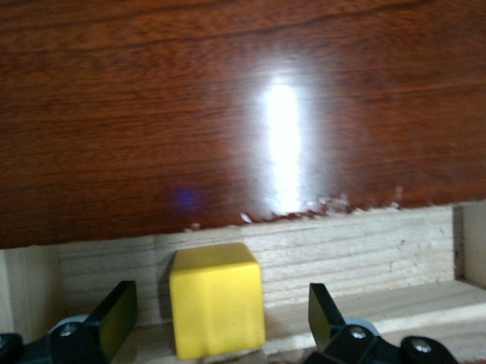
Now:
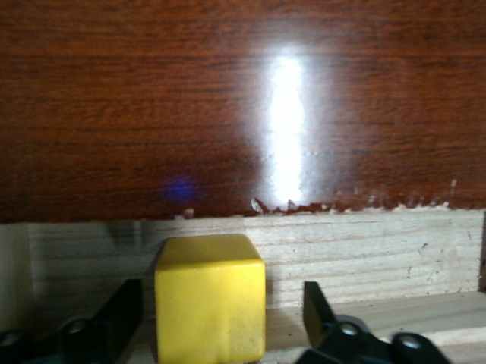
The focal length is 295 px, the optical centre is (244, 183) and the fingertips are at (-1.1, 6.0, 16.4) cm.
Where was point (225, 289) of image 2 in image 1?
[227, 288]
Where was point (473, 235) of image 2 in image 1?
[445, 230]
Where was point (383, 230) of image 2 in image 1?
[364, 231]
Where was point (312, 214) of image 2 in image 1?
[301, 221]
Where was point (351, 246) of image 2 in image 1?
[337, 246]
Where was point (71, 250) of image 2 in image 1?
[95, 266]
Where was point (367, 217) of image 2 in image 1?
[349, 220]
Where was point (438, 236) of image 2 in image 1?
[414, 233]
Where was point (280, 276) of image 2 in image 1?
[277, 277]
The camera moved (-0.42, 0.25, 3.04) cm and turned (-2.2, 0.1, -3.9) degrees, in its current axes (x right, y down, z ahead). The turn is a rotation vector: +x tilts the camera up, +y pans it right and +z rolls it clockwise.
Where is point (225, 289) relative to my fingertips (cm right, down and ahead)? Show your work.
Match in image 1: (227, 288)
Lens distortion: small
Corrected for the turn = (227, 288) rotated by (2.2, -0.1, 3.9) degrees = (220, 274)
Disparity in y = 274 - 289 = -15 px
Pixels from centre = 274 - 183 = 91 px
Depth = (focal length * move down - pixels from centre * move ahead) / disparity = (295 * 0.25 - 91 * 3.04) / (-15) = (73.75 - 276.64) / (-15) = -202.89 / (-15) = 13.5 cm
Right of the camera = (x - centre x) * depth / focal length = (225 - 244) * 13.5 / 295 = -0.9 cm
Down from the camera = (y - centre y) * depth / focal length = (289 - 183) * 13.5 / 295 = 4.9 cm
Offset = (right, down, depth) - fingertips = (-0.9, 4.9, 13.5) - (-1.1, 6.0, 16.4) = (0.2, -1.1, -2.9) cm
Between the fingers? maybe
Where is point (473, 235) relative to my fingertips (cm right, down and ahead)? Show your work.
Match in image 1: (445, 230)
Lens distortion: small
Corrected for the turn = (445, 230) rotated by (2.2, -0.1, 3.9) degrees = (440, 232)
Disparity in x = 440 - 473 = -33 px
Pixels from centre = 440 - 244 = 196 px
Depth = (focal length * move right - pixels from centre * move ahead) / disparity = (295 * (-0.42) - 196 * 3.04) / (-33) = (-123.9 - 595.84) / (-33) = -719.74 / (-33) = 21.8 cm
Right of the camera: about 17.1 cm
Down from the camera: about 3.9 cm
Offset = (right, down, depth) - fingertips = (17.1, 3.9, 21.8) - (-1.1, 6.0, 16.4) = (18.2, -2.1, 5.4) cm
Between the fingers? no
